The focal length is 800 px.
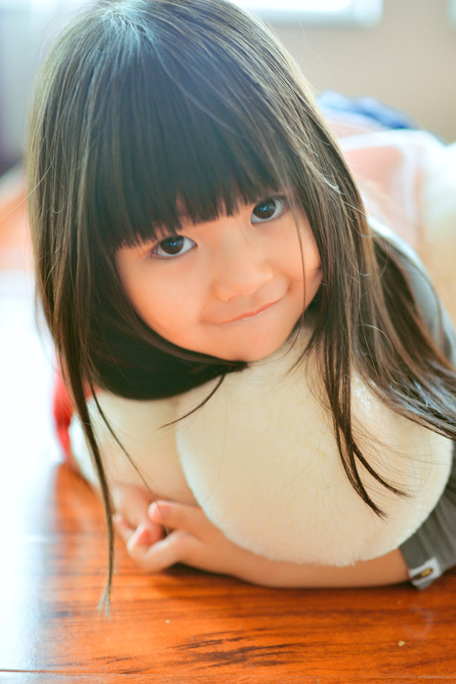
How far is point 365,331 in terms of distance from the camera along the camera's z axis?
553mm

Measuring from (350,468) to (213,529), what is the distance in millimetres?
126

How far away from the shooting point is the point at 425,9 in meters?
2.30

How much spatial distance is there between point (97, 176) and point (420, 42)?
209cm

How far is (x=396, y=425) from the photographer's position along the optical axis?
55 centimetres

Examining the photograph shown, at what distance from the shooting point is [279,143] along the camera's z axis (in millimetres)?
458

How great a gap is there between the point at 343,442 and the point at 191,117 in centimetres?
23

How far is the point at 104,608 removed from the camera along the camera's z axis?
562 mm

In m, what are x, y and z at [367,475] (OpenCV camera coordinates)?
(0.09, 0.09, 0.54)

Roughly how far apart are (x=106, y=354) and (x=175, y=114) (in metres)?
0.19

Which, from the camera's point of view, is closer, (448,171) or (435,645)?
(435,645)

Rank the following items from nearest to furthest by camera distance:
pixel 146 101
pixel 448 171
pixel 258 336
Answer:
pixel 146 101, pixel 258 336, pixel 448 171

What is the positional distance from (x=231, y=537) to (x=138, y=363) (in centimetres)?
14

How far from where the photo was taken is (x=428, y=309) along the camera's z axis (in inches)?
24.0

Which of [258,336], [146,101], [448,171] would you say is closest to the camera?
[146,101]

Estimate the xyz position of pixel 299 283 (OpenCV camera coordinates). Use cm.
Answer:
(5, -4, 51)

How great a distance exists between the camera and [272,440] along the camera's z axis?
536mm

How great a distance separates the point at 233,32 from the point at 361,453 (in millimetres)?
276

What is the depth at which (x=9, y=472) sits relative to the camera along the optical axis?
2.44 ft

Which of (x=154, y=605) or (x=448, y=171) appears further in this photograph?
(x=448, y=171)

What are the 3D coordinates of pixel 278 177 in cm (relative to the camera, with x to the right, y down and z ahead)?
(3, -9, 46)

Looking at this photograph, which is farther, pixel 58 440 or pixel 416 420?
pixel 58 440

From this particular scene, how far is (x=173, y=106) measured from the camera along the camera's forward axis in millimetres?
435
